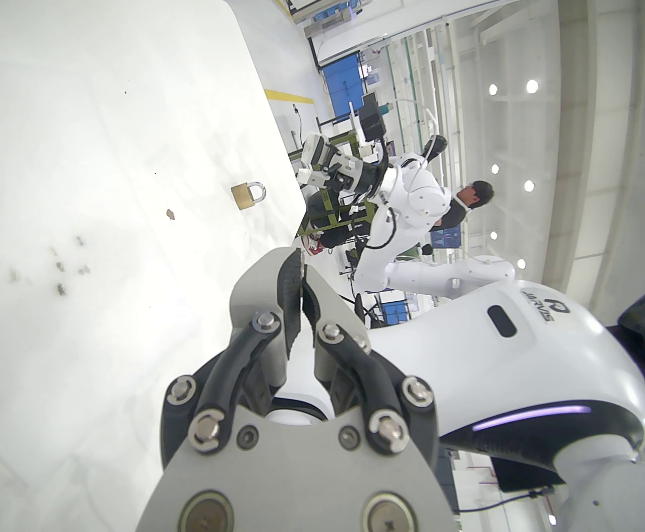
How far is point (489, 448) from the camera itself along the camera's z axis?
0.332 meters

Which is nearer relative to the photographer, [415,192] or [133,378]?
[133,378]

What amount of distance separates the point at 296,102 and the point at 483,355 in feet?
12.797

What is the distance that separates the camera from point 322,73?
511.3 cm

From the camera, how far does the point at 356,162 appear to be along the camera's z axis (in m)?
0.428

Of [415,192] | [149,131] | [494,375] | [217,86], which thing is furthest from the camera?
[217,86]

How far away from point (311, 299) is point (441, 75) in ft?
20.672

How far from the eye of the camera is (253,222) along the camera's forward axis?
1.647ft

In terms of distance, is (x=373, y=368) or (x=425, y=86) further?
(x=425, y=86)

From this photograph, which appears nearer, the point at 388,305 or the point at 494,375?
the point at 494,375

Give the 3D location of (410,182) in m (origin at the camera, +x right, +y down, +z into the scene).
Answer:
(0.191, -0.155, 0.429)

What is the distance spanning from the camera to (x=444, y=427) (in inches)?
13.99

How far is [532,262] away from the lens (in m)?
4.476

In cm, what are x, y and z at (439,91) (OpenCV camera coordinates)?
(269.3, -354.1, 461.1)

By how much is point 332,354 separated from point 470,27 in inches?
254.36

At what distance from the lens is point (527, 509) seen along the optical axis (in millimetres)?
2738

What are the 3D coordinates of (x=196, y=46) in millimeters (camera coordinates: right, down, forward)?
(-197, -405, 410)

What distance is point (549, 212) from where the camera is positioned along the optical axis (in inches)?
149.73

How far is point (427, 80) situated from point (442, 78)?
0.989 ft

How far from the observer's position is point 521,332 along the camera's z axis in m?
0.332

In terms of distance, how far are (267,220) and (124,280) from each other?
1.193 feet

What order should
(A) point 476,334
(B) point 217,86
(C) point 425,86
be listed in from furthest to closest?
(C) point 425,86 → (B) point 217,86 → (A) point 476,334

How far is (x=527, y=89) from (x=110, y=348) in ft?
18.757
